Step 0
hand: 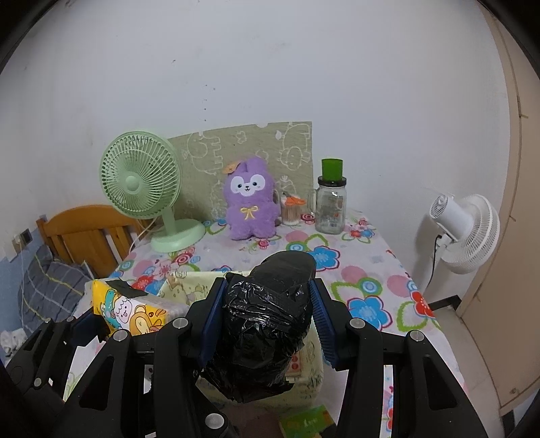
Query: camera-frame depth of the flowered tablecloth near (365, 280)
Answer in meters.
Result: 0.359
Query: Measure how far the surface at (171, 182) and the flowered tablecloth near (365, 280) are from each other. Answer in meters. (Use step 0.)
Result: 0.447
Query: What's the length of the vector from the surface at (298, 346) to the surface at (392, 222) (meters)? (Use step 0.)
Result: 0.713
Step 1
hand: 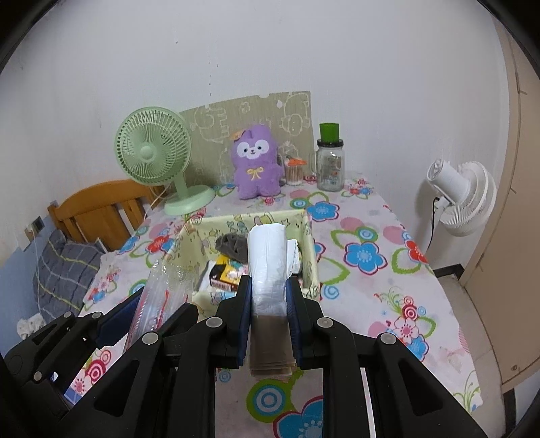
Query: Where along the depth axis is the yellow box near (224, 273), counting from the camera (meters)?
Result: 0.283
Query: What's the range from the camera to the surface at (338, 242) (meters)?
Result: 0.381
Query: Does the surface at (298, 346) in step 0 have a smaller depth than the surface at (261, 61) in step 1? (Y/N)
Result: Y
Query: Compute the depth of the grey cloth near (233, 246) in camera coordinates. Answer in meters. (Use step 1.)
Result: 0.284
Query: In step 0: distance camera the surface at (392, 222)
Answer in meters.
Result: 0.654
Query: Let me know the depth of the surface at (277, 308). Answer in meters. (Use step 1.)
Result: 0.112
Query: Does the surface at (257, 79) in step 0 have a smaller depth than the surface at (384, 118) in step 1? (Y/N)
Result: Y
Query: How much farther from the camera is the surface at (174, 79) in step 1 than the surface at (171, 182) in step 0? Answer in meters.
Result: 0.072
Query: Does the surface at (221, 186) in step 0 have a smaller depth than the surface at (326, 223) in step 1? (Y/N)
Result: N
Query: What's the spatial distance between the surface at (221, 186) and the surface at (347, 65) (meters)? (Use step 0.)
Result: 0.539
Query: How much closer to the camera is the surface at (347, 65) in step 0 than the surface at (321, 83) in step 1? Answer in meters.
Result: 0.069
